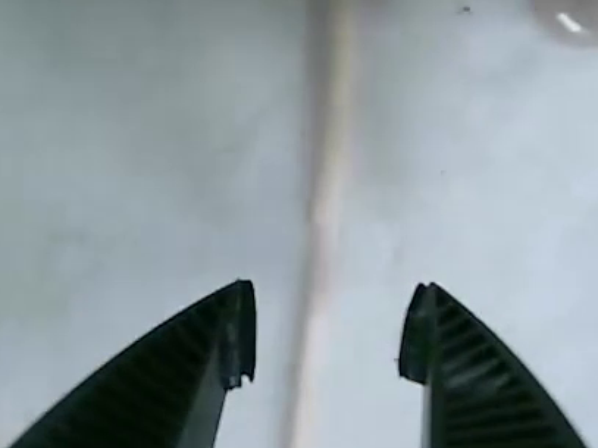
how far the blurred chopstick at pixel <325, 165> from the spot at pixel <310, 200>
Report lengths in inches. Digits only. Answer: 0.3
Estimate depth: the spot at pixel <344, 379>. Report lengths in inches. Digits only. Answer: 6.3
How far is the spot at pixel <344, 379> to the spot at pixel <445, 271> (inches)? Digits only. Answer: 1.4
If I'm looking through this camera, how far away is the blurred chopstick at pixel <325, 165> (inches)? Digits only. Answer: 5.5
